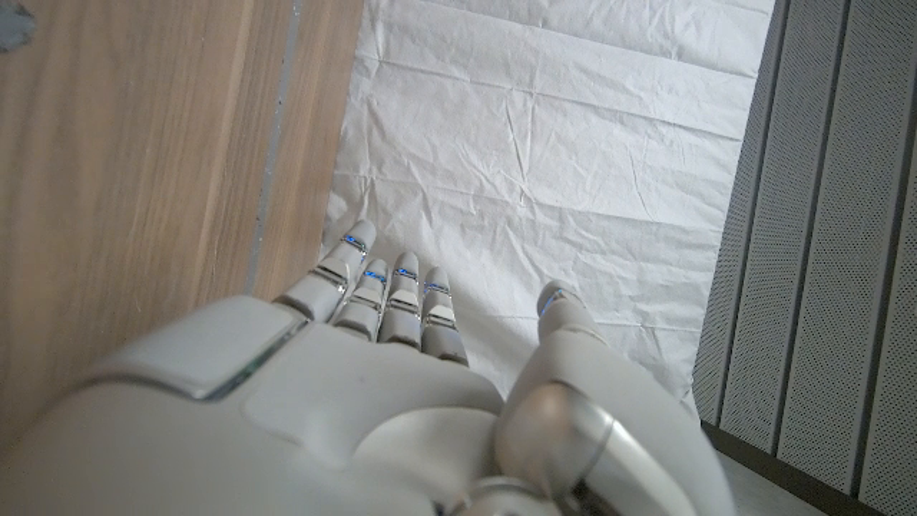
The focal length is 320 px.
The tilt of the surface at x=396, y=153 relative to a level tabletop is 86°.
